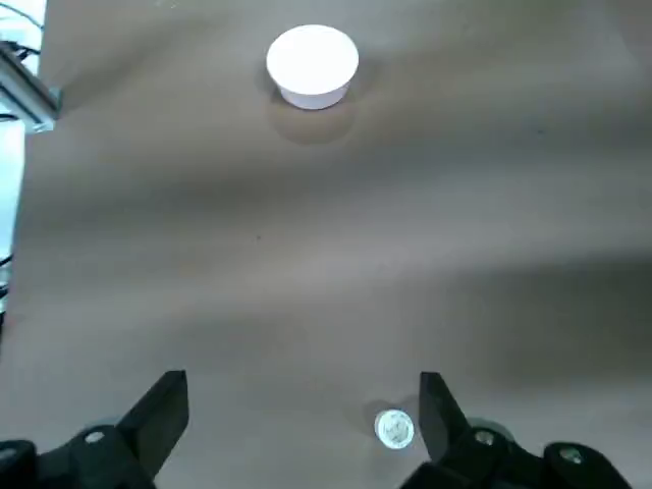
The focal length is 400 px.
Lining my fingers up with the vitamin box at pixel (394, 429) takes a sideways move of 68 mm right.
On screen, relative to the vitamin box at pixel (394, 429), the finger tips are higher.
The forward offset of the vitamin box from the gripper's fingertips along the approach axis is 197 mm.
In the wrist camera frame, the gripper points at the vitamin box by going down.
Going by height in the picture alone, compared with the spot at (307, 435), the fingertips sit higher.
